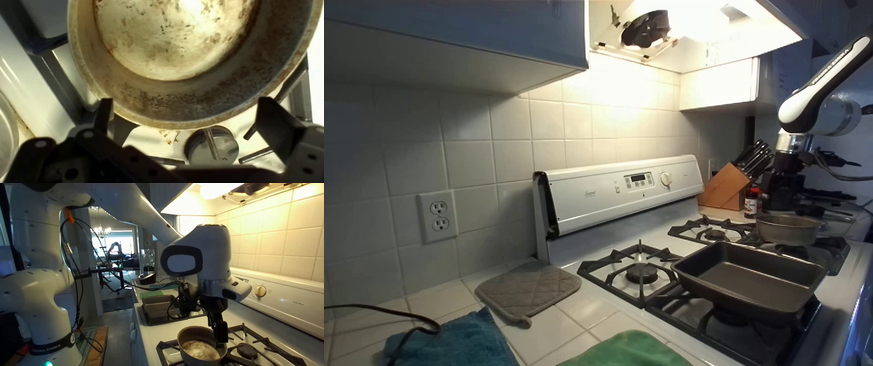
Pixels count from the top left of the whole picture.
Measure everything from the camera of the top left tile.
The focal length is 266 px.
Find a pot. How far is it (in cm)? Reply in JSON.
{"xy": [175, 50], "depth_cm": 23.6}
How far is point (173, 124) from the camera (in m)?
0.202
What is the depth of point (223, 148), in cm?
32.7
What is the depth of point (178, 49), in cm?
23.5
